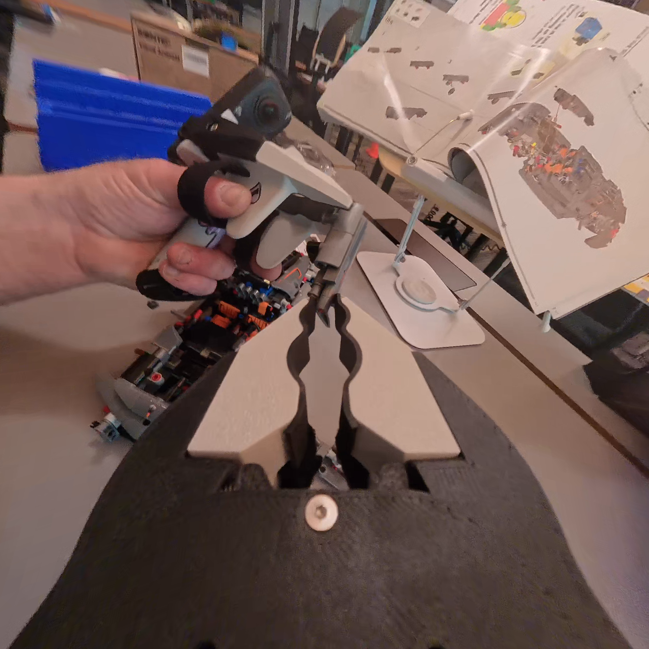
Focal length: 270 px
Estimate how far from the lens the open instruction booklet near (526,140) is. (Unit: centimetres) 27.6 centimetres from the camera.
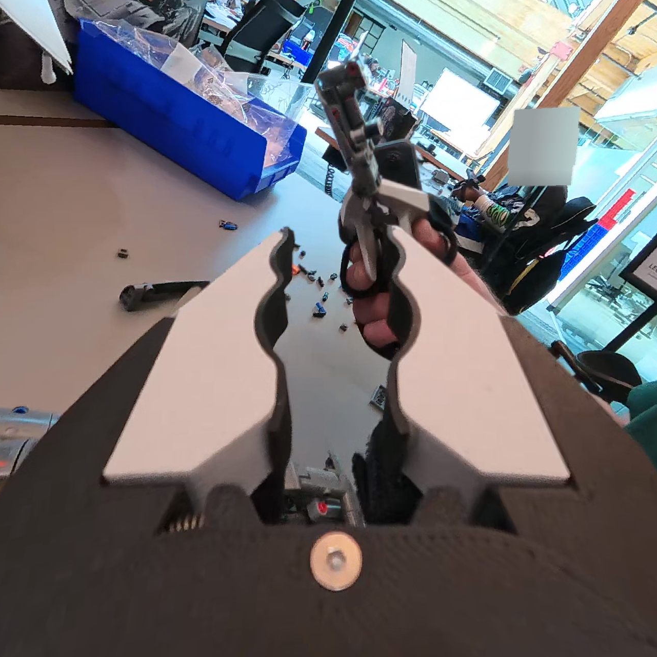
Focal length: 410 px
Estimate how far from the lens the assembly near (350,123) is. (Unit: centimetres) 20.2 centimetres from the camera.
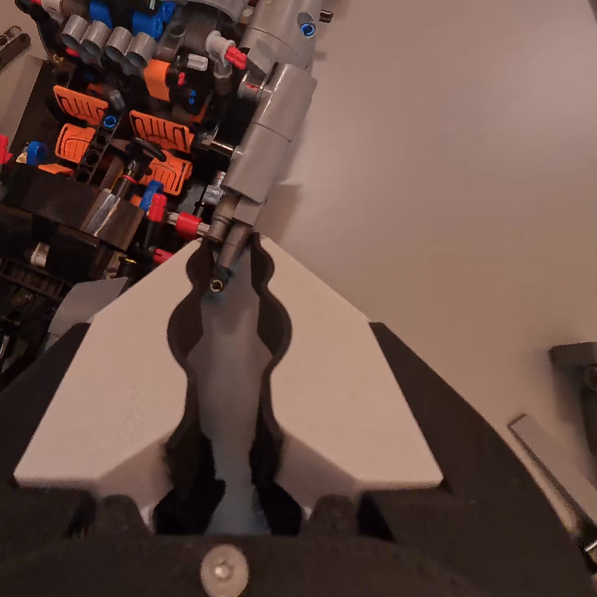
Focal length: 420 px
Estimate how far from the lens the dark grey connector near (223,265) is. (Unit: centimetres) 14.1 centimetres from the camera.
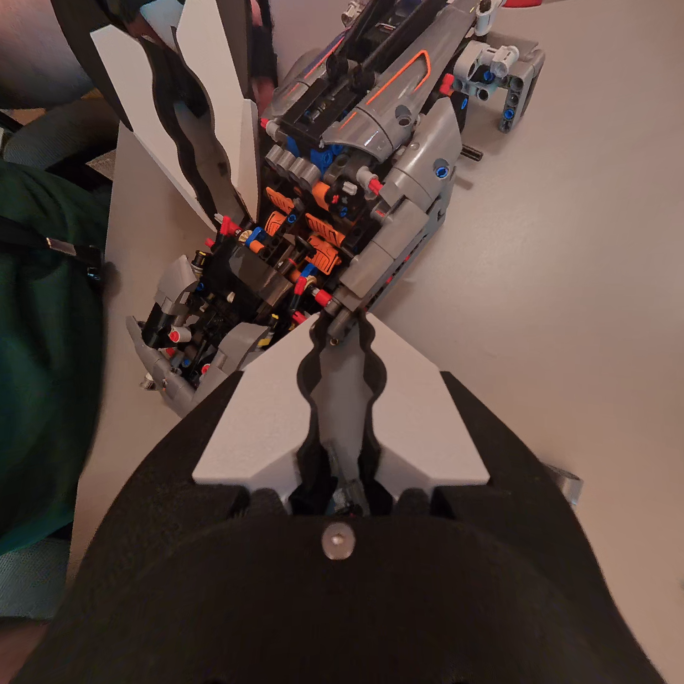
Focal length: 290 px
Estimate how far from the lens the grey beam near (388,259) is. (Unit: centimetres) 13.5 centimetres from the camera.
